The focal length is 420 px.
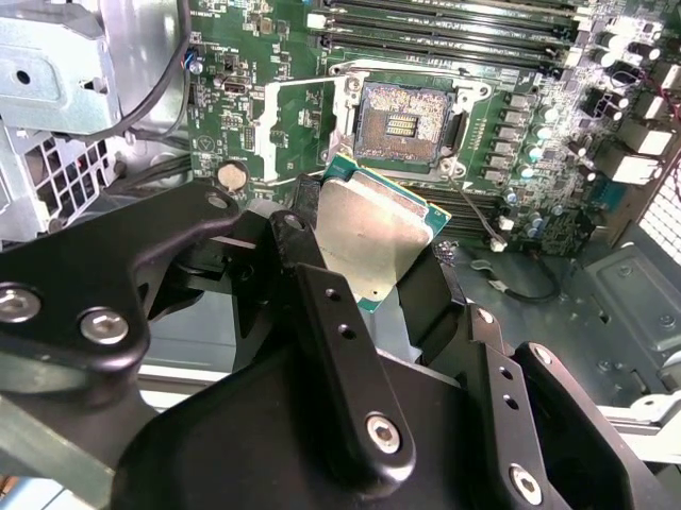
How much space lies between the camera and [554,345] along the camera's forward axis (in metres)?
0.263

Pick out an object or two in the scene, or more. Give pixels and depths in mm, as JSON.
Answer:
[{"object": "cpu cover", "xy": [349, 123], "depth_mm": 276}]

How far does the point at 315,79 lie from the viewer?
26.3 centimetres

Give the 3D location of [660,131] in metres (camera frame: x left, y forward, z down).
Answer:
(-0.194, 0.251, -0.074)

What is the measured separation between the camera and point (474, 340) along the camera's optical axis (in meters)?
0.104

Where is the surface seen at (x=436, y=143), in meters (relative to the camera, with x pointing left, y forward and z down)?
(-0.066, 0.285, -0.074)

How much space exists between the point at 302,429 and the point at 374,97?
0.240 metres

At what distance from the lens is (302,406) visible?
0.230ft

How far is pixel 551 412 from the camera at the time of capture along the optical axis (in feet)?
0.325

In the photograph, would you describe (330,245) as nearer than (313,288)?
No

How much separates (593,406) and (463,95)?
0.712 feet

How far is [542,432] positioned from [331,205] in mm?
89

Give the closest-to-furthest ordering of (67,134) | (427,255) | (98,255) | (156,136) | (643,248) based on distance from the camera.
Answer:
1. (98,255)
2. (427,255)
3. (67,134)
4. (643,248)
5. (156,136)

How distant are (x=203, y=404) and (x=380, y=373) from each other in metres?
0.030

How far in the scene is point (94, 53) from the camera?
18.4cm

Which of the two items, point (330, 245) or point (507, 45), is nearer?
point (330, 245)

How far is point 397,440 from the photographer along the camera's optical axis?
0.209ft

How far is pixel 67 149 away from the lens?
0.257m
